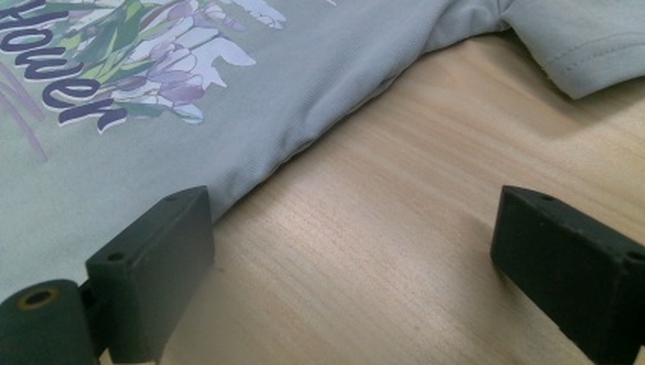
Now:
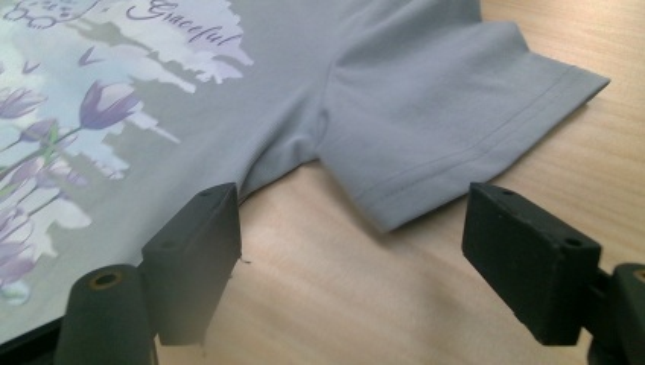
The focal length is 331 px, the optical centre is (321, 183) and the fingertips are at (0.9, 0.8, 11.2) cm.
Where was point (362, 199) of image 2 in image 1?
[564, 59]
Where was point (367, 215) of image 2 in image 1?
[564, 76]
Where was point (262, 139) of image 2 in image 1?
[437, 2]
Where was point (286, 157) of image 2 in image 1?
[462, 23]
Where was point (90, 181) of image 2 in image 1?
[248, 27]
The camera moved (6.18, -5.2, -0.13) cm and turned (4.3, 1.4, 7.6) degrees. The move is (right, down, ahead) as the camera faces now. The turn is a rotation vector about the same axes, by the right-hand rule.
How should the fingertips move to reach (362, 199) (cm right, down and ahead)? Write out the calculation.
Match in image 1: (564, 59)
Lens distortion: small
Without the rotation = (564, 59) rotated by (-4.3, -1.4, -7.6) degrees = (529, 59)
Parallax in x = 529 − 362 = 167 px
Pixels from centre = 529 − 321 = 208 px
Depth = (focal length × move right − pixels from centre × move ahead) / parallax = (331 × 6.18 − 208 × (-0.13)) / 167 = (2045.58 − (-27.04)) / 167 = 2072.62 / 167 = 12.4 cm
Right of the camera = (x − centre x) × depth / focal length = (362 − 321) × 12.4 / 331 = 1.5 cm
Down from the camera = (y − centre y) × depth / focal length = (199 − 183) × 12.4 / 331 = 0.6 cm
Offset = (right, down, depth) − fingertips = (1.5, 0.6, 12.4) − (0.9, 0.8, 11.2) = (0.6, -0.2, 1.2) cm
Between the fingers? maybe
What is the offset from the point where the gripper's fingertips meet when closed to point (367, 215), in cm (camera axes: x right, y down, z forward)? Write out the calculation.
Match in image 1: (564, 76)
Lens distortion: small
Without the rotation = (564, 76) rotated by (-4.3, -1.4, -7.6) degrees = (532, 75)
Parallax in x = 532 − 367 = 165 px
Pixels from centre = 532 − 321 = 211 px
Depth = (focal length × move right − pixels from centre × move ahead) / parallax = (331 × 6.18 − 211 × (-0.13)) / 165 = (2045.58 − (-27.43)) / 165 = 2073.01 / 165 = 12.6 cm
Right of the camera = (x − centre x) × depth / focal length = (367 − 321) × 12.6 / 331 = 1.8 cm
Down from the camera = (y − centre y) × depth / focal length = (215 − 183) × 12.6 / 331 = 1.2 cm
Offset = (right, down, depth) − fingertips = (1.8, 1.2, 12.6) − (0.9, 0.8, 11.2) = (0.9, 0.4, 1.4) cm
Between the fingers? maybe
